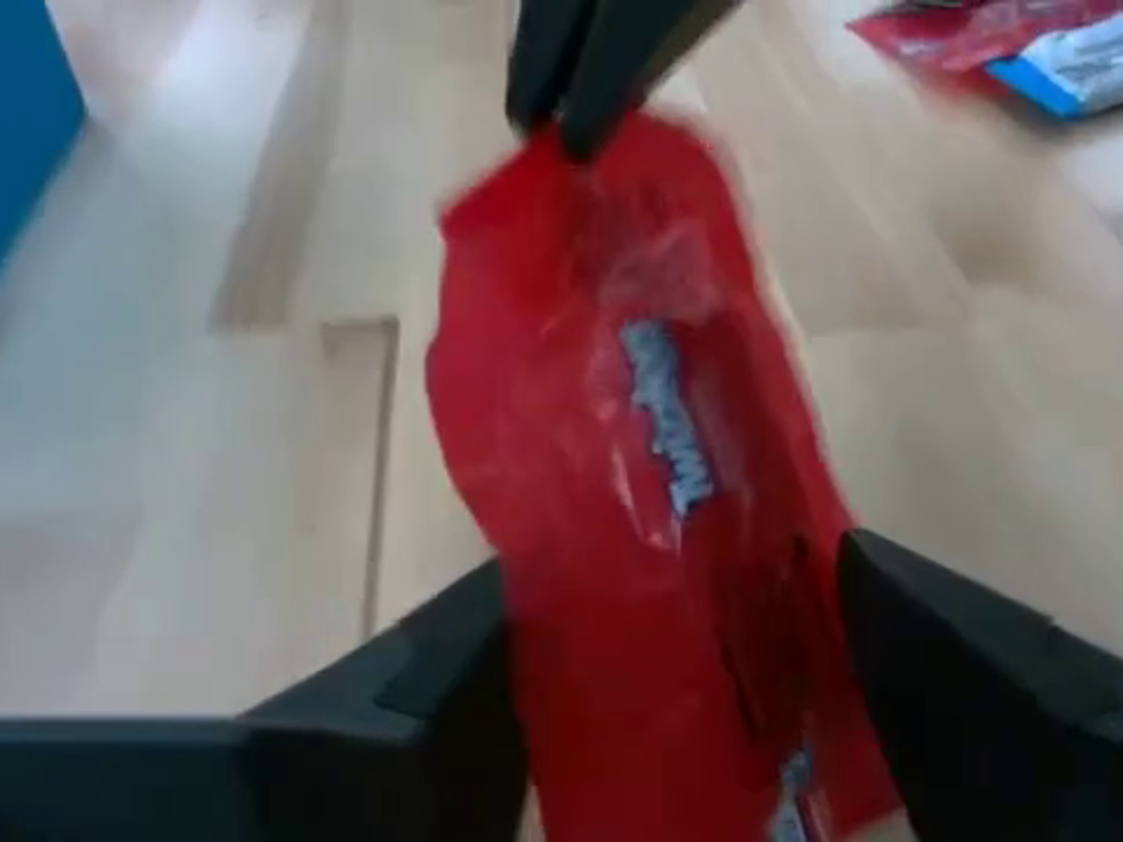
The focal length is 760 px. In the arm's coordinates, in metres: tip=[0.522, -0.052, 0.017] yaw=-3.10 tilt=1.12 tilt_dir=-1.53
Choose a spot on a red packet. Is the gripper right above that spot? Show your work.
Red packet: at (628, 429)
Where the gripper would land: (701, 560)
Gap right in the image ≈ -0.011 m
Gap up in the image ≈ -0.001 m
Image right, in the arm's axes = (cos(yaw), sin(yaw)) = (cos(-3.10), sin(-3.10)) = (-0.999, -0.042)
Image up, in the arm's axes = (-sin(yaw), cos(yaw)) = (0.042, -0.999)
Move = gap right × image right + gap up × image up = -0.011 × (-0.999, -0.042) + (-0.001) × (0.042, -0.999) = (0.011, 0.001) m
Goal = tip + move = (0.522, -0.052) + (0.011, 0.001) = (0.533, -0.051) m
Distance to move = √(0.011² + 0.001²) = 0.011 m
Lined up (within 0.02 m)? 0.011 < 0.02, so yes
